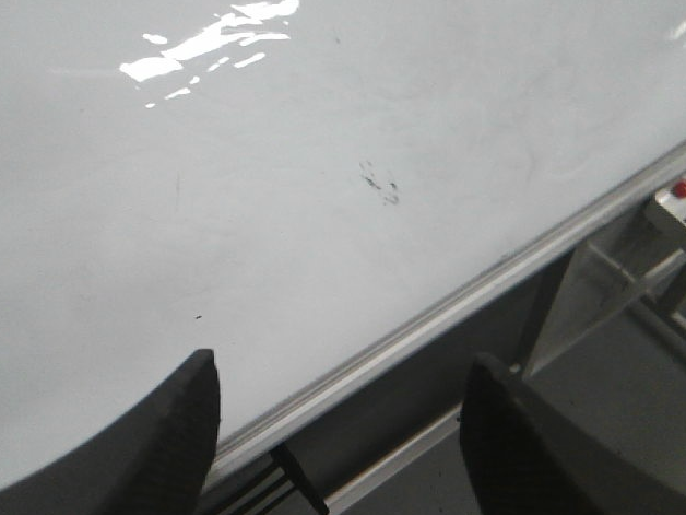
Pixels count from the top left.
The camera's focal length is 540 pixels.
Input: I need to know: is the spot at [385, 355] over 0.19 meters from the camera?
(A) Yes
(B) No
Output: (A)
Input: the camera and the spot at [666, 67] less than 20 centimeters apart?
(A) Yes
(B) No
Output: (B)
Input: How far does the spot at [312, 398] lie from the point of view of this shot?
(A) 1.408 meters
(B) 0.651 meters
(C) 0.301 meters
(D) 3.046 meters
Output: (C)
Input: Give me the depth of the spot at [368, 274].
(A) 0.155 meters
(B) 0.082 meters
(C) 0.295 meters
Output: (C)
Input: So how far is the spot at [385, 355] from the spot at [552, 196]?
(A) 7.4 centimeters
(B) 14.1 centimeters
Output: (B)
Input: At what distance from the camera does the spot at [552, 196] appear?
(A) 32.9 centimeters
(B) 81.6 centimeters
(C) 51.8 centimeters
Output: (A)
